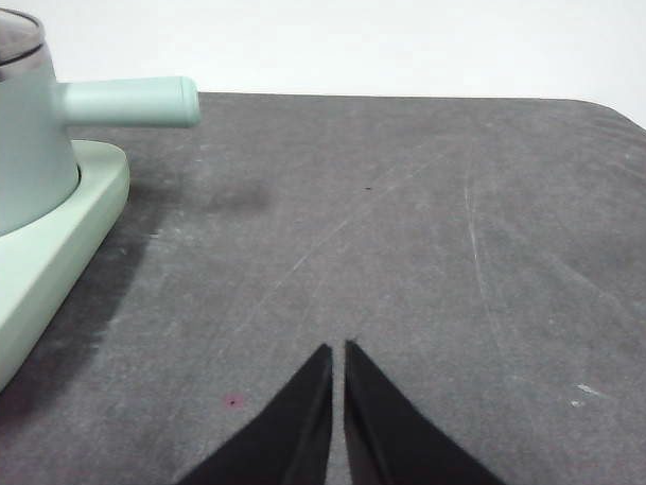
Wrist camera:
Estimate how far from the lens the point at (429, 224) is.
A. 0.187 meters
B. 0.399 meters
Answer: B
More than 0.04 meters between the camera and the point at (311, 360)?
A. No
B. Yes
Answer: B
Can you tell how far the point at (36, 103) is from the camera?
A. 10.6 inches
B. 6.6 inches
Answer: A
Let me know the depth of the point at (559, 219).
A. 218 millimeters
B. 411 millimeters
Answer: B
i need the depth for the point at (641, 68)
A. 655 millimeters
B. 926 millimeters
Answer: A
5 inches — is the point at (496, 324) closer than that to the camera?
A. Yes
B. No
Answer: B
